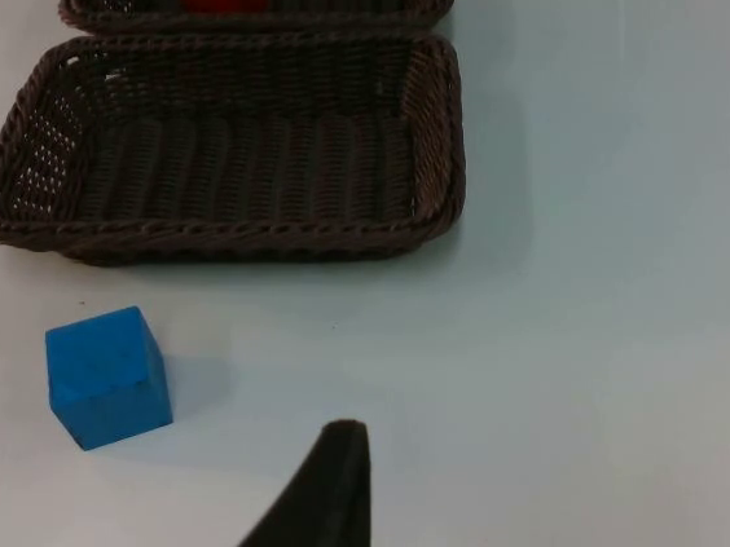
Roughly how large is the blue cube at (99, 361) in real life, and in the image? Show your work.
True size: about 6.6 cm
Opposite edges: (88, 320), (121, 437)
Size in the image = sqrt((121 - 88)^2 + (437 - 320)^2) = 122 px
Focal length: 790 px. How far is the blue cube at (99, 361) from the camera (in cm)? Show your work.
Depth = focal length * true size / size in the image = 790 * 6.6 / 122 = 42.7 cm
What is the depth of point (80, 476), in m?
0.424
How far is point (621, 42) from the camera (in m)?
0.652
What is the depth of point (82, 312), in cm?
49.5
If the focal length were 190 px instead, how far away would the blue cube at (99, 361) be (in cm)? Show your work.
Depth = focal length * true size / size in the image = 190 * 6.6 / 122 = 10.3 cm
